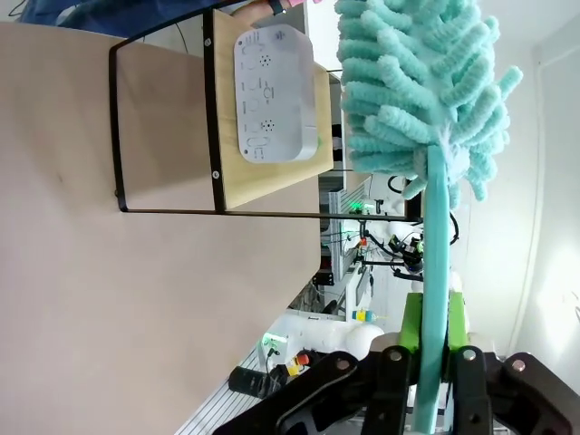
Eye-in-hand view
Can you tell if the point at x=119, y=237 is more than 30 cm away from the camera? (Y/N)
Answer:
Y
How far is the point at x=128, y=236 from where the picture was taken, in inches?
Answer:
Looks like 19.1 in.
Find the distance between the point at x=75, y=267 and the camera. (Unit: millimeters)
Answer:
Maybe 356 mm.
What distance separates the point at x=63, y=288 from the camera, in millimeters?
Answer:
Maybe 330 mm.
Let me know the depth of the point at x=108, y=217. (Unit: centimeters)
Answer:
The point at x=108, y=217 sits about 42.9 cm away.
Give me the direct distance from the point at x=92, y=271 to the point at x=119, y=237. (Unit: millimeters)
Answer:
Roughly 81 mm.
